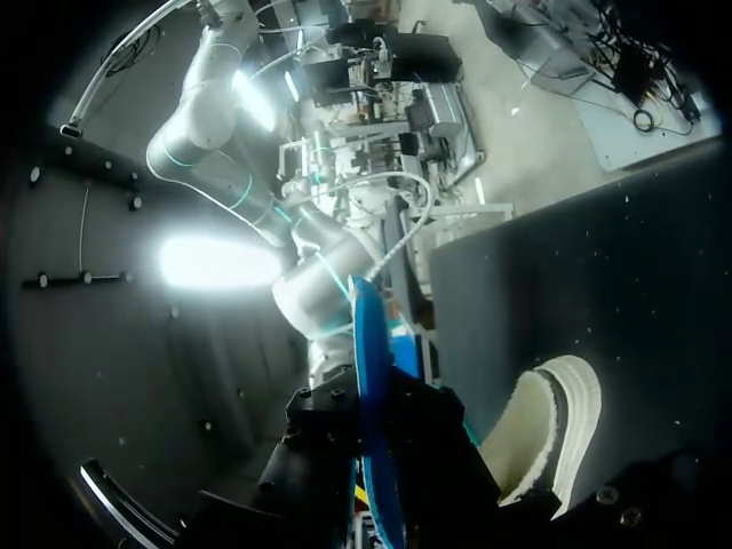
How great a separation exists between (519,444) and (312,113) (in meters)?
7.11

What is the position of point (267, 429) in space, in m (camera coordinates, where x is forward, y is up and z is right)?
(3.379, -2.584, -1.871)

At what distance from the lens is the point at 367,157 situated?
3.29 metres

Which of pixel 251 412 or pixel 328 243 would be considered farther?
pixel 251 412

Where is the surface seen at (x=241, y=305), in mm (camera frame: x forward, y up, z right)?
(3482, -379, -2122)

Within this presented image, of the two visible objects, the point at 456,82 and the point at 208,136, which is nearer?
the point at 208,136

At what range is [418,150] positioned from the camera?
201.0 cm

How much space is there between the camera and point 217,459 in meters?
2.07

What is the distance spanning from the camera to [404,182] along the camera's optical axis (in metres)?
3.29

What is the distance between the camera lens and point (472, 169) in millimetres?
1612

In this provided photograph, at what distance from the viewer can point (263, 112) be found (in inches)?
127.97

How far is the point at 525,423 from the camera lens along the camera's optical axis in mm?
141

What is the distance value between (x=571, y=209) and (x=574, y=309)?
8.1cm

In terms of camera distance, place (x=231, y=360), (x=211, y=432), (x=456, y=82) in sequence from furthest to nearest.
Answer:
1. (x=231, y=360)
2. (x=211, y=432)
3. (x=456, y=82)

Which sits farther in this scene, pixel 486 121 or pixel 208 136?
pixel 486 121

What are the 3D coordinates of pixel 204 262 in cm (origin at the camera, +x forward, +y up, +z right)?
(218.3, 21.9, -186.4)

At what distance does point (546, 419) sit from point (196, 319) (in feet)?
10.83

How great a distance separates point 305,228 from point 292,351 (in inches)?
200.44

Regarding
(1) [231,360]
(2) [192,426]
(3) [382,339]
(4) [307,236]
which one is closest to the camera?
(3) [382,339]

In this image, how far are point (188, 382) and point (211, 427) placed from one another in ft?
2.38

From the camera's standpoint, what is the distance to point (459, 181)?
6.318ft

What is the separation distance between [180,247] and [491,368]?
2611 millimetres

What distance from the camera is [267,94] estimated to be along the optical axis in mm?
3497
